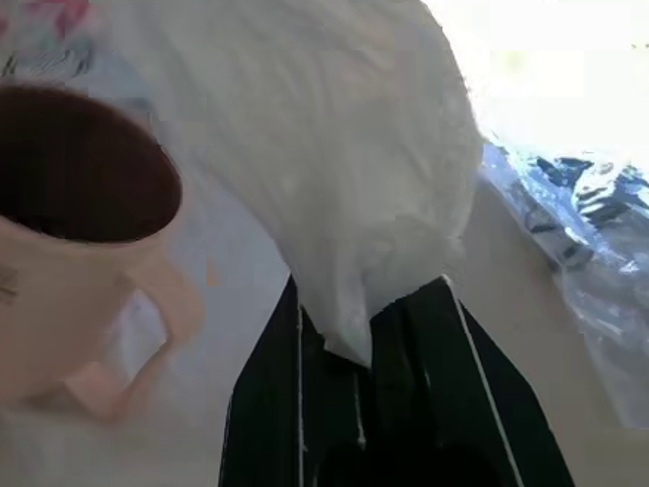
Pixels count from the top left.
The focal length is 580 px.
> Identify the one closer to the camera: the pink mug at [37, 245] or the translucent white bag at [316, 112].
The translucent white bag, I think.
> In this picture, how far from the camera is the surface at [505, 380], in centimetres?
Somewhere near 6.5 cm.
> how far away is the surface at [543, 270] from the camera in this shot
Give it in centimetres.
Estimated at 36.5 cm.
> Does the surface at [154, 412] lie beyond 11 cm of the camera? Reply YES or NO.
YES.
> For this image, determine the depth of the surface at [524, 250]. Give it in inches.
14.8 in, roughly.
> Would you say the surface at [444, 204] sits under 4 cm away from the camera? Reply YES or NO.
NO.
